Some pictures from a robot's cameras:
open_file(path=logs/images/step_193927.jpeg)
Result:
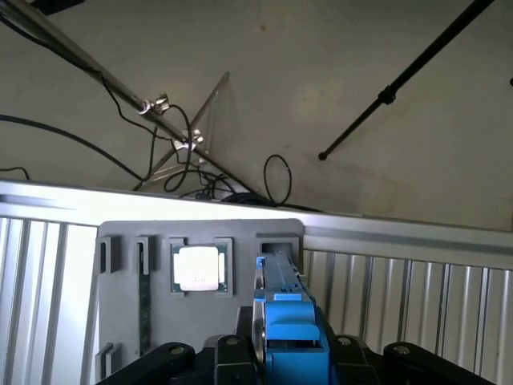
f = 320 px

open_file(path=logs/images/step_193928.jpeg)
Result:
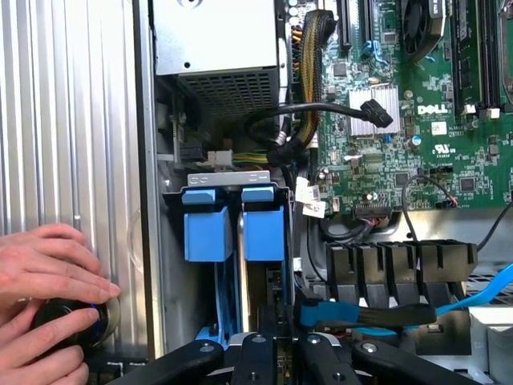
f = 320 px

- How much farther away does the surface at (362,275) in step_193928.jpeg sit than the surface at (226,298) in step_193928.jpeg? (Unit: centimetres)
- 3.0 cm.
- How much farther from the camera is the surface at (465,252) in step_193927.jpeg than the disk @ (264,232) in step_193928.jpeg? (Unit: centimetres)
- 15.4 cm.
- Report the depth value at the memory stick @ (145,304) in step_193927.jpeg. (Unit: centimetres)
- 31.0 cm.
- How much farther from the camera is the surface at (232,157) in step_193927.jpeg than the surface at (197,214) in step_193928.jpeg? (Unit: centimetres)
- 99.1 cm.
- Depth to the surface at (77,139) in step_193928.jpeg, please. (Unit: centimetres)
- 35.0 cm.
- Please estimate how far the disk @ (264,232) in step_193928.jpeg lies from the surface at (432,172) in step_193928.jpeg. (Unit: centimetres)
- 20.4 cm.
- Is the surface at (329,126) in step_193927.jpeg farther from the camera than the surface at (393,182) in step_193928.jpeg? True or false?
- True.
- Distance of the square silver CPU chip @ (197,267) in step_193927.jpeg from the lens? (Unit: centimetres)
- 30.3 cm.
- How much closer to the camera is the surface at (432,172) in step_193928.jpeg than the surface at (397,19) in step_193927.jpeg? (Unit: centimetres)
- 90.6 cm.
